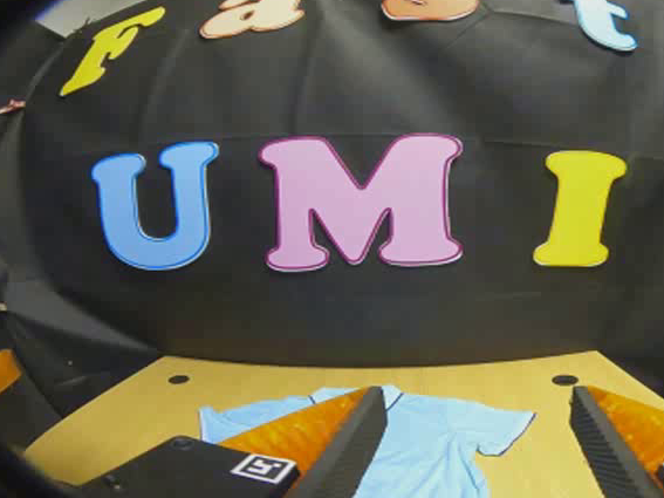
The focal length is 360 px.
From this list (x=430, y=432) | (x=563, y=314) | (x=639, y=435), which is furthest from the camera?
(x=563, y=314)

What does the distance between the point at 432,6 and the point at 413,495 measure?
3.081 ft

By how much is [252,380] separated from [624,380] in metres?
0.83

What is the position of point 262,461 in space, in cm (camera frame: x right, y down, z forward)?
(-2.8, 6.4, 8.1)

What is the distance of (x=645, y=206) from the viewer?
533 millimetres

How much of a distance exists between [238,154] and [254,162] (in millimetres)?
46

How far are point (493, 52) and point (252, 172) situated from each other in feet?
1.77

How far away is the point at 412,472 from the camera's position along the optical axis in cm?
39.4

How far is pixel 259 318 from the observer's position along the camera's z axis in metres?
0.77

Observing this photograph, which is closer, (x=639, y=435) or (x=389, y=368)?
(x=639, y=435)

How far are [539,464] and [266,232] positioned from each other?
2.196ft

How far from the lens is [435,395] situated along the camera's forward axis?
613mm

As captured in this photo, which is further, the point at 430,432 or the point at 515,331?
the point at 515,331

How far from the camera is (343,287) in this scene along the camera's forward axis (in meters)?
0.71

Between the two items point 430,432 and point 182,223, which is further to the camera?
point 182,223

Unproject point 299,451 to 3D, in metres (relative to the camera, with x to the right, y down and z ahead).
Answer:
(-0.018, 0.069, 0.093)

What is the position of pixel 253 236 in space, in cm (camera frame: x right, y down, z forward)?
(-16.9, -3.0, 72.0)

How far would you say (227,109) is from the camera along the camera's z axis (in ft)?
2.17

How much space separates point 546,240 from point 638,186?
26.4 centimetres

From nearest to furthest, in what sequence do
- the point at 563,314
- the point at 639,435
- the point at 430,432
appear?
1. the point at 639,435
2. the point at 430,432
3. the point at 563,314

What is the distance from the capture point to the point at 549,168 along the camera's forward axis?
0.57m

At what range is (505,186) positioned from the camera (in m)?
0.60

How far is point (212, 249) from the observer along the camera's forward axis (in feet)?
2.44
